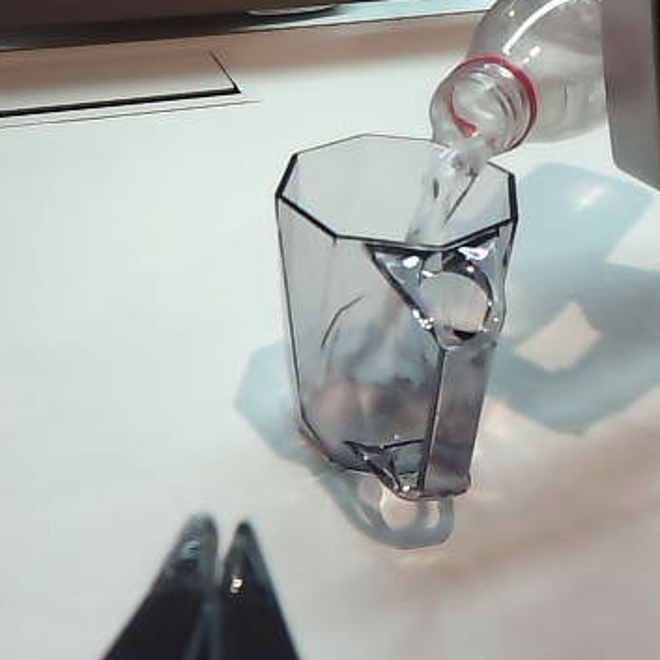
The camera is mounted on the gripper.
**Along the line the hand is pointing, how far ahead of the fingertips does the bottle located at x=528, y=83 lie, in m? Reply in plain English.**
The fingertips would come level with the bottle located at x=528, y=83 after a forward move of 0.204 m.

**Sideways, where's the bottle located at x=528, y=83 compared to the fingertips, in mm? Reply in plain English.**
Laterally, the bottle located at x=528, y=83 lies away from the gripper tips by 81 mm right.

